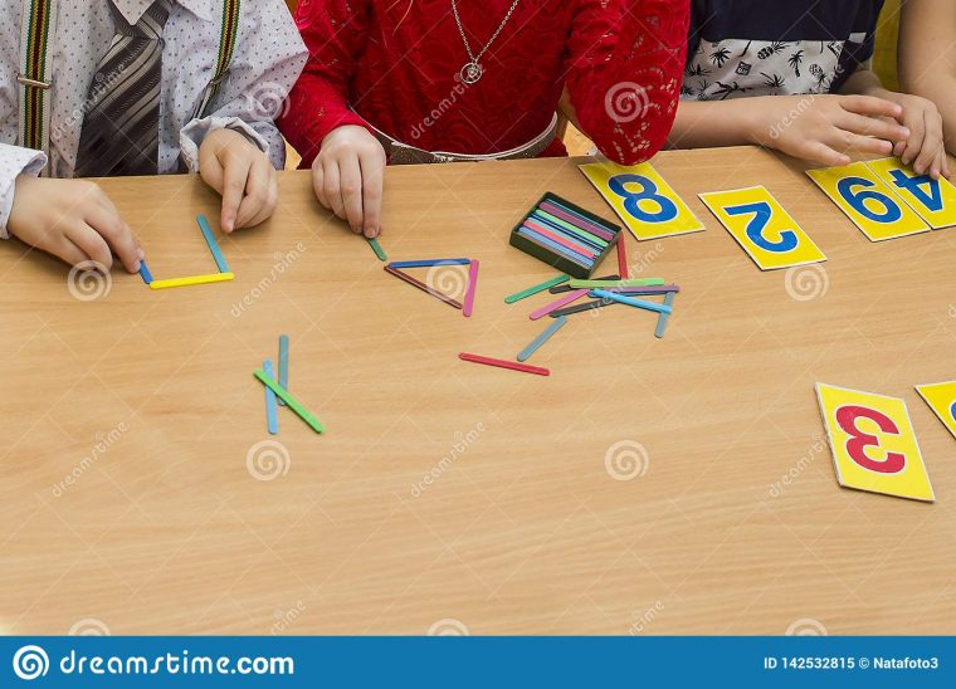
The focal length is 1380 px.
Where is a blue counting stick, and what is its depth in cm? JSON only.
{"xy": [632, 301], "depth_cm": 104.9}
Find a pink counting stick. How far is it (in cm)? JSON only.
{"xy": [559, 303], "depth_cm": 104.2}
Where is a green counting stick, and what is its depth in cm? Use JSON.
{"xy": [615, 283], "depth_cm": 106.4}
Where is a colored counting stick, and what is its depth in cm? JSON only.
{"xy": [191, 281], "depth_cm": 101.2}
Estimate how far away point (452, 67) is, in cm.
127.2
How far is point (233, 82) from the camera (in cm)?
117.8
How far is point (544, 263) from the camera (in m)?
1.076
